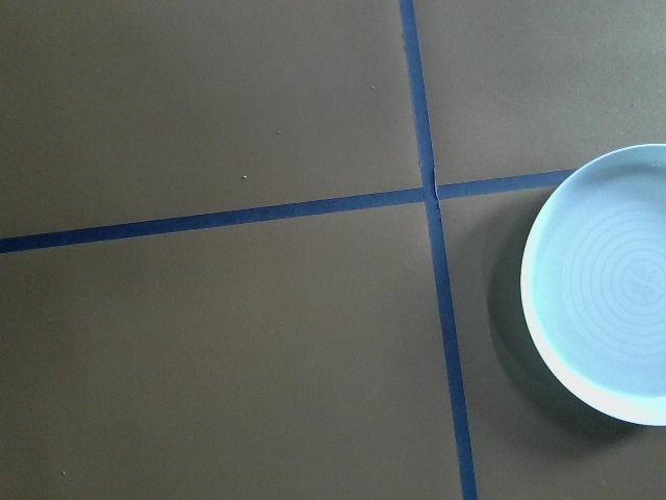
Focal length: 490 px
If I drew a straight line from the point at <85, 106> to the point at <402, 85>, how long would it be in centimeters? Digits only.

22.8

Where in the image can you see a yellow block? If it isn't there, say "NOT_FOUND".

NOT_FOUND

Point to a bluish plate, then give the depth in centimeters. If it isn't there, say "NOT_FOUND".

<609, 297>, 34.4 centimeters

